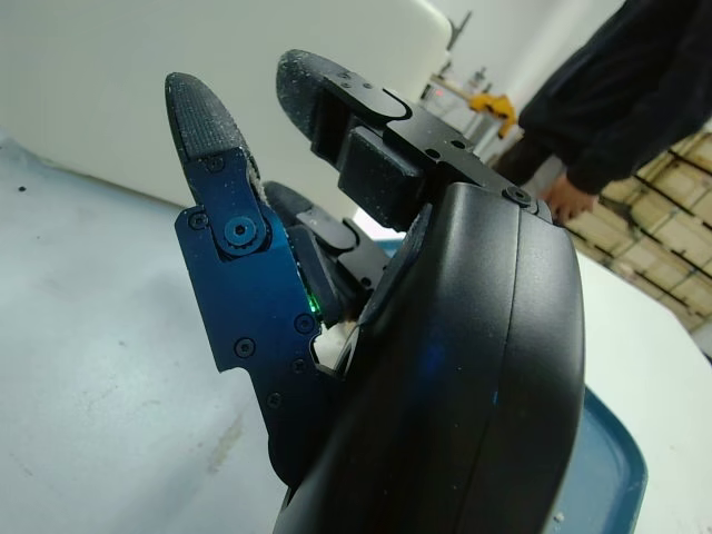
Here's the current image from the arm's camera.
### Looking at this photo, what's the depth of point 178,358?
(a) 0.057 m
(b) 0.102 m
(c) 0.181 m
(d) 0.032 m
(c)

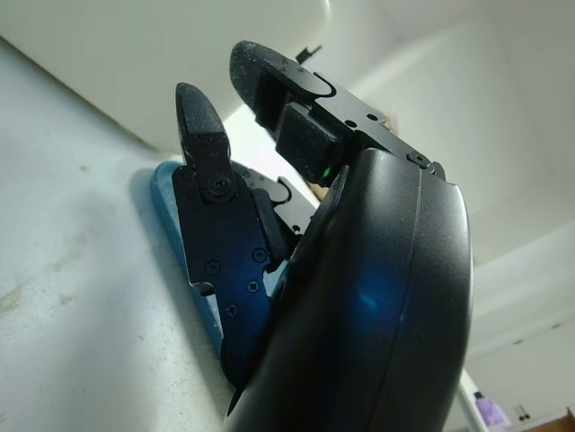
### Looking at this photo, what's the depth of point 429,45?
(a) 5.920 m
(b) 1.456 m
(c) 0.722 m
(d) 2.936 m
(d)

